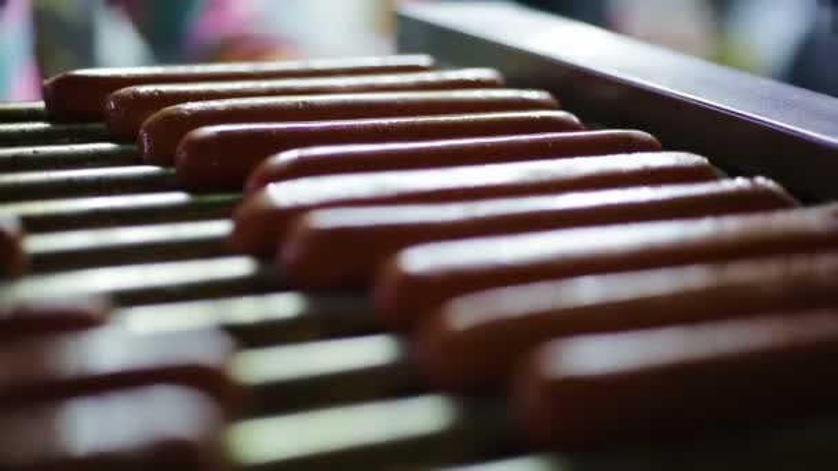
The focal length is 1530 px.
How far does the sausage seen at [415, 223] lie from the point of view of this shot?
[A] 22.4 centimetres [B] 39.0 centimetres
[B]
